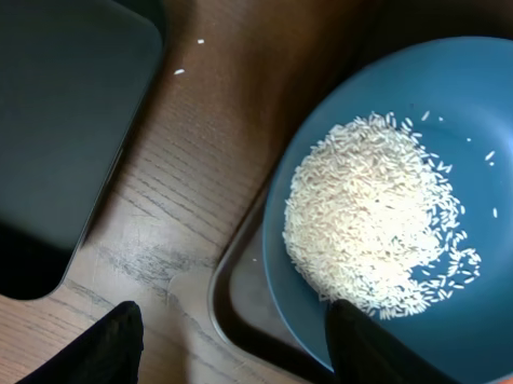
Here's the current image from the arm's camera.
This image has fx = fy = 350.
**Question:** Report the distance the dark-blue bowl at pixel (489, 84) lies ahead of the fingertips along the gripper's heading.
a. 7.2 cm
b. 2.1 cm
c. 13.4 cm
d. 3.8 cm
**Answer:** c.

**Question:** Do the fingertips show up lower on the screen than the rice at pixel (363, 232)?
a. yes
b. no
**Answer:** a.

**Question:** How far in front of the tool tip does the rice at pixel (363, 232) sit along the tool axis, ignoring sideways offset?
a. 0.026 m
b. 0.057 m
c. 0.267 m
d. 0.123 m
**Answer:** d.

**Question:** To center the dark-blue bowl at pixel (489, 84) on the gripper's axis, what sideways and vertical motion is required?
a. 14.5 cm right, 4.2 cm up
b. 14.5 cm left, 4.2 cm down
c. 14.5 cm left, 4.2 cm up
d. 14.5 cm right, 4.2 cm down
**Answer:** a.

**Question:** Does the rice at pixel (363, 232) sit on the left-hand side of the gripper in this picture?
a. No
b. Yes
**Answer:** a.

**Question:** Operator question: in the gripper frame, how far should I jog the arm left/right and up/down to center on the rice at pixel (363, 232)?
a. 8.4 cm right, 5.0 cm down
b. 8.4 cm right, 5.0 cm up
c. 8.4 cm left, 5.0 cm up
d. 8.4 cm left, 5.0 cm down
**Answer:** a.

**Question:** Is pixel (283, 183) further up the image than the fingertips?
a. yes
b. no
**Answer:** a.

